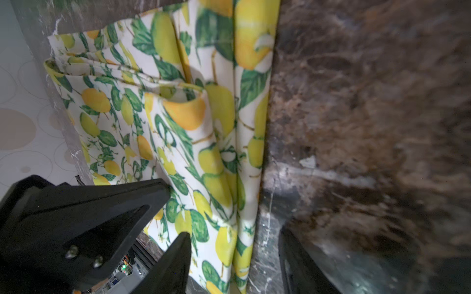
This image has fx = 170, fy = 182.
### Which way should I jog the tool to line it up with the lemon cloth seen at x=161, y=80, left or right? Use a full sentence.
To reach the lemon cloth, the hand has to go left.

